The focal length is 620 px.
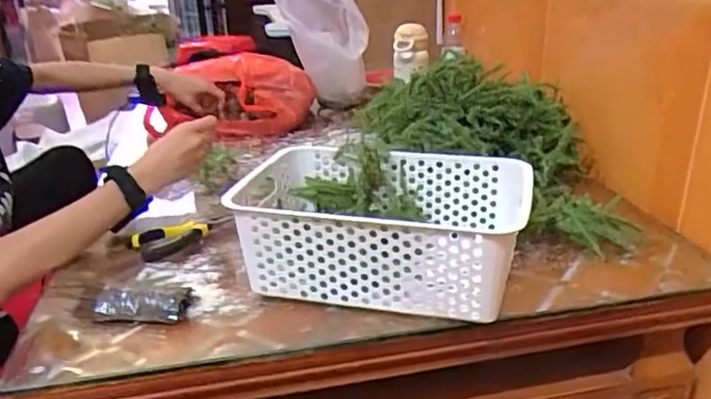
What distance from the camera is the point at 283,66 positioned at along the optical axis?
4.836 ft

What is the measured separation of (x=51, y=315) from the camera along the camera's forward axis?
68.0cm

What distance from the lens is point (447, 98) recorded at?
1.00m

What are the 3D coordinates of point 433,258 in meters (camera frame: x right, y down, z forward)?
(0.077, 0.058, 0.611)

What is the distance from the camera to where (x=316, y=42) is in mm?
1444

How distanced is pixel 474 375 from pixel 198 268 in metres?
0.36

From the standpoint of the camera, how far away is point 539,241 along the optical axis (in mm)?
800

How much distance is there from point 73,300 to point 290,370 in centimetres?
25.7

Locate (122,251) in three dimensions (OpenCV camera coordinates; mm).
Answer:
(-300, 68, 814)

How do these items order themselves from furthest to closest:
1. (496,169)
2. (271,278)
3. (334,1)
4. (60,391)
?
1. (334,1)
2. (496,169)
3. (271,278)
4. (60,391)

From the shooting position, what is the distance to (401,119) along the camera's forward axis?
107.5 centimetres

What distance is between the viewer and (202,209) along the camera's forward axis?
1.01 meters

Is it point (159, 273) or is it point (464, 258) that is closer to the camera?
point (464, 258)

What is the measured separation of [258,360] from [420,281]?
178 mm

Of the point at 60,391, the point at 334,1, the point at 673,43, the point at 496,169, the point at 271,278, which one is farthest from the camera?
the point at 334,1

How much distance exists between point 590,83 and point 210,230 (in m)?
0.86

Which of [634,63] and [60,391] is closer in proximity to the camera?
[60,391]

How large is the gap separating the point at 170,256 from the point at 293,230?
0.23m

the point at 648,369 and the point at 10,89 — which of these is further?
the point at 10,89

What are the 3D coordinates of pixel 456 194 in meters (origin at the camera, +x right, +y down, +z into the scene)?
(0.128, -0.006, 0.785)

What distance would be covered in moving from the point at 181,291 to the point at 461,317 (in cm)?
29.4

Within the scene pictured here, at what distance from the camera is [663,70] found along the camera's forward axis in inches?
50.77

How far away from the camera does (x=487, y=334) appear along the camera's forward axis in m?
0.65
